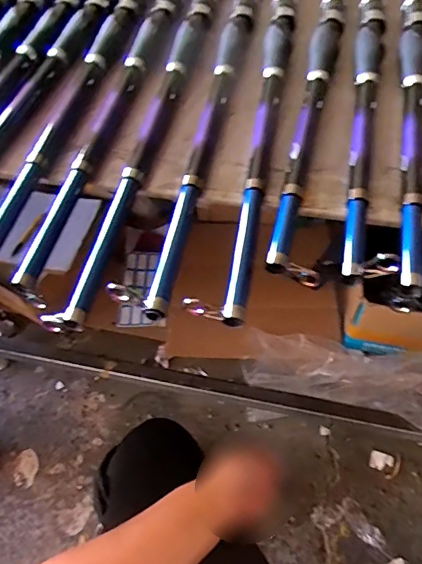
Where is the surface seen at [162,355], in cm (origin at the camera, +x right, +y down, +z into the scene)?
(-12.9, 19.6, 123.3)

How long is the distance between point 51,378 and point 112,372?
0.29 metres

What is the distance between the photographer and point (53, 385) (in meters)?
1.21

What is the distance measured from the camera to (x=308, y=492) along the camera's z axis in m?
1.04

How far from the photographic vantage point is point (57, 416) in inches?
46.56

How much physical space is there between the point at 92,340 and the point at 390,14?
1.02 meters

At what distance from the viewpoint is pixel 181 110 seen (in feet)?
1.67

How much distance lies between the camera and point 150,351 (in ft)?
4.27

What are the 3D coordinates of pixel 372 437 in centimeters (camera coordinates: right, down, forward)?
(38.2, 36.9, 109.0)

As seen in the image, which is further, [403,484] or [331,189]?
[403,484]

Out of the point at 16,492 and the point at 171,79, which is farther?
the point at 16,492

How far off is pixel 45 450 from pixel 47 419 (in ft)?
0.26

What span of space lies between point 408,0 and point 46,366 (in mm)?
1111

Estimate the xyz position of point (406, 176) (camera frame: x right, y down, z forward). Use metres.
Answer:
(0.175, -0.094, 0.415)

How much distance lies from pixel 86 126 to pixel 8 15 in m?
0.27

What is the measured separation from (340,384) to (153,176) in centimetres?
73.7

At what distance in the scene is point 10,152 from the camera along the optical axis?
49.0 centimetres

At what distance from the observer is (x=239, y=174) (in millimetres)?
447

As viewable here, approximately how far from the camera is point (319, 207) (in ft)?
1.38

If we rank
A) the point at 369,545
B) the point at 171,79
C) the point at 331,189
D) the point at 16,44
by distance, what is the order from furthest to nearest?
1. the point at 369,545
2. the point at 16,44
3. the point at 171,79
4. the point at 331,189

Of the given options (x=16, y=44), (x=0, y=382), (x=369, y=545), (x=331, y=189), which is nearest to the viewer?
(x=331, y=189)

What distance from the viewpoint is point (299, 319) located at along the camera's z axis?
46.09 inches
